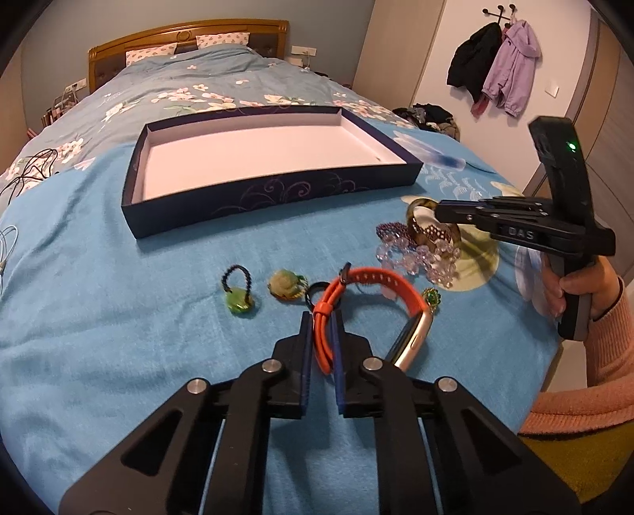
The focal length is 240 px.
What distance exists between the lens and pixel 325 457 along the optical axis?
0.288 ft

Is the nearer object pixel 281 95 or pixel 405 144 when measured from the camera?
pixel 405 144

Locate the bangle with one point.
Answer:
[419, 206]

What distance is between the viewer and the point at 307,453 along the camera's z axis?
88 mm

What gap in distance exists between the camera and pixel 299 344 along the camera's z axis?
8.7cm

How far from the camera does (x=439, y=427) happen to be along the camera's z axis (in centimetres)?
4.9

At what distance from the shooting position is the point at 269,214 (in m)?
0.190

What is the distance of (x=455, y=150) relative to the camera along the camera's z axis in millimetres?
434

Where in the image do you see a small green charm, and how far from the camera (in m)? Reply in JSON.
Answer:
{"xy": [431, 296], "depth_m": 0.158}

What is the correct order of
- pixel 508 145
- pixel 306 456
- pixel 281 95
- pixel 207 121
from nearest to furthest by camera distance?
pixel 306 456, pixel 207 121, pixel 281 95, pixel 508 145

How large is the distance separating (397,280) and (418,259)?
0.193ft

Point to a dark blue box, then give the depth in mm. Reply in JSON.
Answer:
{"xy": [222, 209], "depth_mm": 174}

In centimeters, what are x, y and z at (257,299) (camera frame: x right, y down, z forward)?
(-3.7, 2.6, 14.0)

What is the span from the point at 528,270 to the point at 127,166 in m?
0.488

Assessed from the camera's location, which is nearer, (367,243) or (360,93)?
(367,243)

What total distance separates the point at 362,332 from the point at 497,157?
171.6cm

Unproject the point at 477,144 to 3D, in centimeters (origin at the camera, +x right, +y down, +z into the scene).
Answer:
(109.4, -77.0, 130.4)

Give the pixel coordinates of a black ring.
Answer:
(317, 288)

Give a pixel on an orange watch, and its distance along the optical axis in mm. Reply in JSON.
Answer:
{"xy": [372, 279], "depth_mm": 149}

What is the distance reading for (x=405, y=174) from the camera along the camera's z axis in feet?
0.814

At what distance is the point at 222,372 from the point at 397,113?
193.0 cm

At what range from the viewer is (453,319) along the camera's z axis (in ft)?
0.513

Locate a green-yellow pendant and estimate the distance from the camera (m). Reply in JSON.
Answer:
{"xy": [285, 285], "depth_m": 0.142}
